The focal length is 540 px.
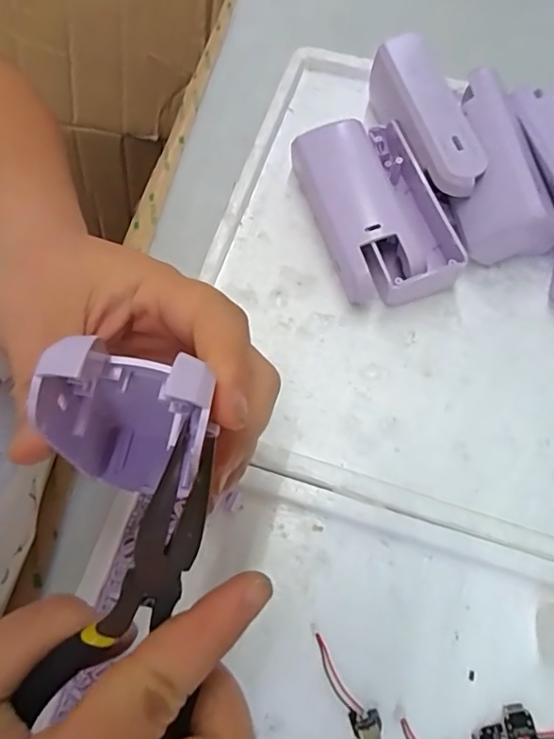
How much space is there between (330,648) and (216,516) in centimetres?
8.0

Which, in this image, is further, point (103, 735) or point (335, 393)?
point (335, 393)

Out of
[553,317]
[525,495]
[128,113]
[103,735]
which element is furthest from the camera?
[128,113]

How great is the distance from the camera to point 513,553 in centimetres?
25.0

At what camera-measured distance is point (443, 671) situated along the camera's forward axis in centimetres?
24.0

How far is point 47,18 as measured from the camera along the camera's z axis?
0.46 meters

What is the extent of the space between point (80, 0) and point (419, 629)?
523 millimetres

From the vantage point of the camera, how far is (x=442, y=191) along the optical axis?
0.960 ft

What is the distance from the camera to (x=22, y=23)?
1.511 feet

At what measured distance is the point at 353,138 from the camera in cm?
31.3

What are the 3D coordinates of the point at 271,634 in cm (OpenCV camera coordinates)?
(-0.2, 12.1, 24.3)

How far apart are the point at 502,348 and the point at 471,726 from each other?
18.0 cm

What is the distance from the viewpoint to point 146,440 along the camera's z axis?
0.751ft

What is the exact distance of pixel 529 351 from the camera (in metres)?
0.29

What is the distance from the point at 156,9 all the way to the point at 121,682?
0.50 metres

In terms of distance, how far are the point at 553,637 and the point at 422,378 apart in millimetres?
133

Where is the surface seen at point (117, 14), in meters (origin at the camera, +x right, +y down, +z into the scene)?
(-0.135, -0.299, 0.455)

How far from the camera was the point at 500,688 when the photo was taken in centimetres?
23.7

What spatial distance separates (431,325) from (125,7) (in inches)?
15.06

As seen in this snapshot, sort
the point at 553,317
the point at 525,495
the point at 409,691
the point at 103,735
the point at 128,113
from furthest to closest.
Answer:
the point at 128,113 > the point at 553,317 > the point at 525,495 > the point at 409,691 > the point at 103,735

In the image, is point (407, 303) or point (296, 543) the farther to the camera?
point (407, 303)

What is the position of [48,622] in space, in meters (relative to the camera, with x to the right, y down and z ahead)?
(-0.066, 0.073, 0.154)
